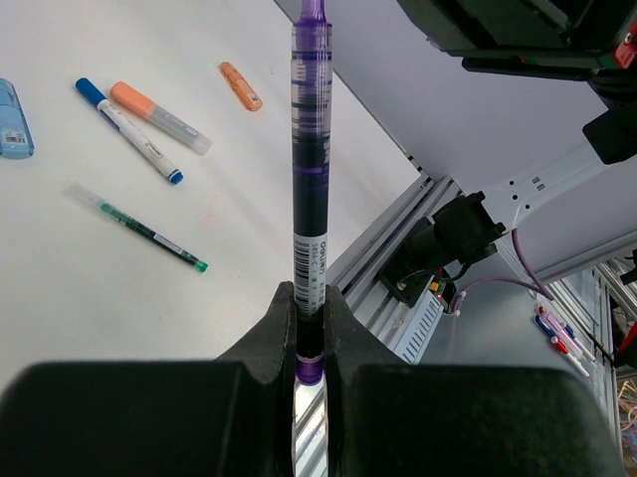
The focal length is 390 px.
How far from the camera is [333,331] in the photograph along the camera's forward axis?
3.69 inches

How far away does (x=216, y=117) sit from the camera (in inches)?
19.97

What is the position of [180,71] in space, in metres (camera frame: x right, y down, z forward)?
(-0.185, -0.227, 0.510)

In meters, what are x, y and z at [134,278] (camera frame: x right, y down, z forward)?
(-0.166, 0.033, 0.347)

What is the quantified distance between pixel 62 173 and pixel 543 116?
2.489 feet

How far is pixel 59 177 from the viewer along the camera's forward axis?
34.9 cm

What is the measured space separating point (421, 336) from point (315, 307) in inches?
18.25

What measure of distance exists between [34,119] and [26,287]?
0.559 ft

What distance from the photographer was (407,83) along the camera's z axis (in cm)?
80.0

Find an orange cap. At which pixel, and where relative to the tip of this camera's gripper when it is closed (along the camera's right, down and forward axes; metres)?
[241, 86], offset (-0.110, -0.241, 0.403)

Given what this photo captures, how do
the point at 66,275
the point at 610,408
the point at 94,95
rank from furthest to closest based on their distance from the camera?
the point at 610,408 > the point at 94,95 > the point at 66,275

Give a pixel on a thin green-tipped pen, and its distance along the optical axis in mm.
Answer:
(137, 227), 365 mm

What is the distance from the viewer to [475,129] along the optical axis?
77.6cm

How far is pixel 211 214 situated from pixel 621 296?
1253 millimetres

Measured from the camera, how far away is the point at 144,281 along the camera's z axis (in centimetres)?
35.1

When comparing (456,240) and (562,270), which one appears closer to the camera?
(456,240)

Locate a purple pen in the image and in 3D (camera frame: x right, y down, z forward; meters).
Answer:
[310, 169], at (-0.002, -0.018, 0.096)

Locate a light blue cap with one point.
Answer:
(12,134)

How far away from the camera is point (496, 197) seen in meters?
0.482

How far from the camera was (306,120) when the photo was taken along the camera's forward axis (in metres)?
0.091

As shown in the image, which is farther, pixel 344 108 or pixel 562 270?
pixel 562 270
